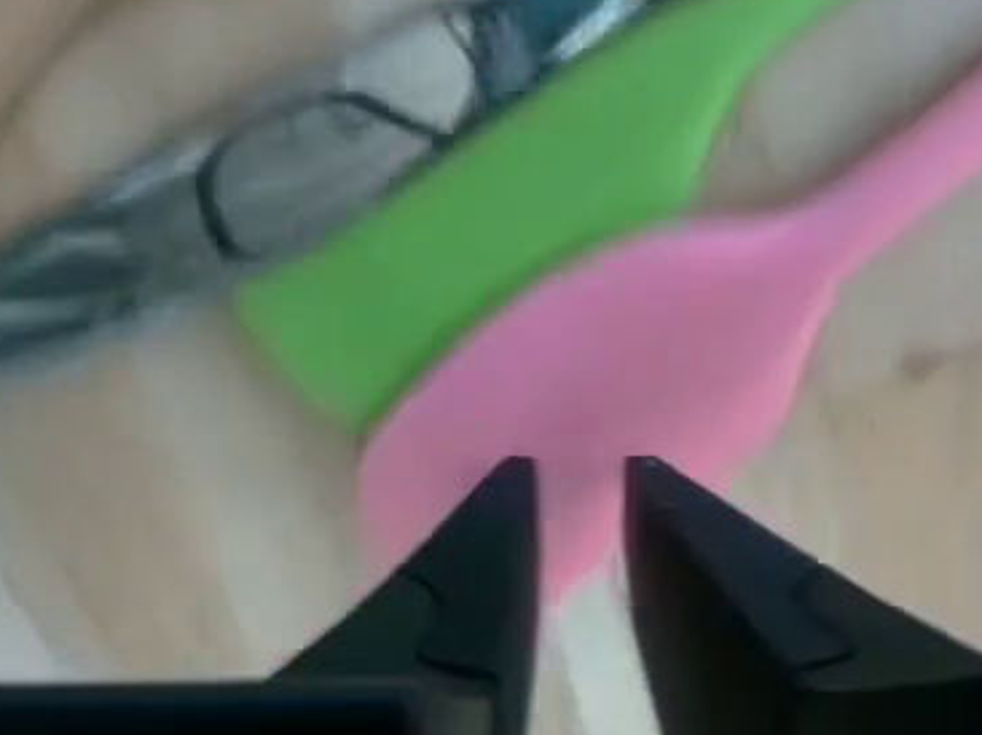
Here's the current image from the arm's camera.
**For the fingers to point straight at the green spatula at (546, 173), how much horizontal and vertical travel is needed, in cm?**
Left 0.7 centimeters and up 4.0 centimeters

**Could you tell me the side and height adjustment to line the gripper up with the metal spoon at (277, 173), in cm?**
Left 4.0 centimeters and up 3.9 centimeters

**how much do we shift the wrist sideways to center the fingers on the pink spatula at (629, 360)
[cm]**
Right 0.4 centimeters

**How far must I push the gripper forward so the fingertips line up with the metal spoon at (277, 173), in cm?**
About 1.4 centimeters

